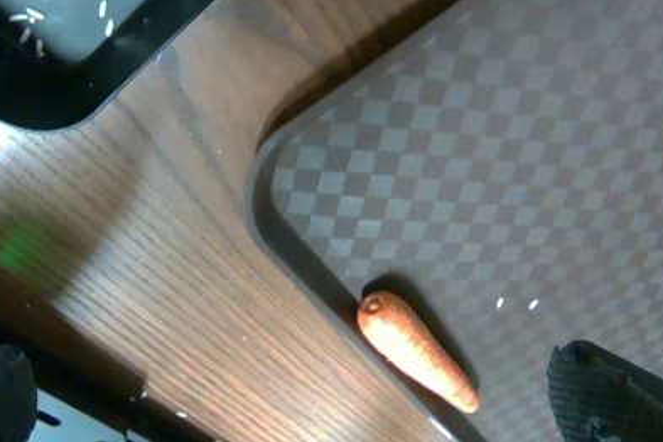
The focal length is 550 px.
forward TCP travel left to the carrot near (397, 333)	15.2 centimetres
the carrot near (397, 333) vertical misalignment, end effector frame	down by 12.6 centimetres
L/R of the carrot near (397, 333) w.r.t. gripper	right
